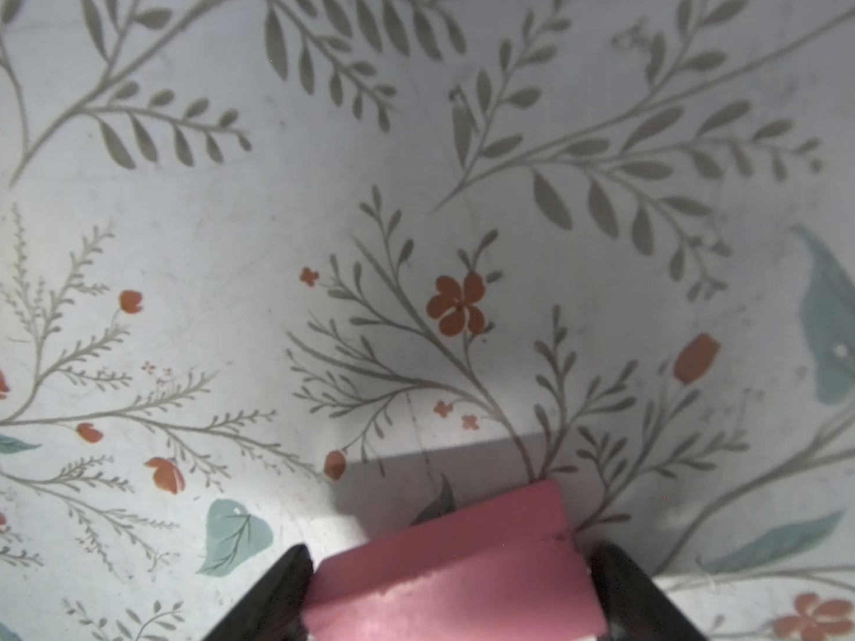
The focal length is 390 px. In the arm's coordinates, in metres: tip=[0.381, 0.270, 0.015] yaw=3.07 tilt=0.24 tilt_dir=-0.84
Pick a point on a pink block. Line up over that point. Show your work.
Pink block: at (454, 599)
Spot straight below the gripper: (461, 567)
Offset right in the picture ≈ 0.001 m
Offset up in the picture ≈ 0.004 m
Picture right, in the arm's axes = (cos(yaw), sin(yaw)) = (cos(3.07), sin(3.07)) = (-0.997, 0.072)
Picture up, in the arm's axes = (-sin(yaw), cos(yaw)) = (-0.072, -0.997)
Move = offset right * picture right + offset up * picture up = 0.001 * (-0.997, 0.072) + 0.004 * (-0.072, -0.997) = (-0.001, -0.004) m
New position = tip + move = (0.381, 0.270) + (-0.001, -0.004) = (0.380, 0.266) m
Length of the move = sqrt((-0.001)^2 + (-0.004)^2) = 0.004 m
Lined up before moving (within 0.02 m)? 0.004 < 0.02, so yes
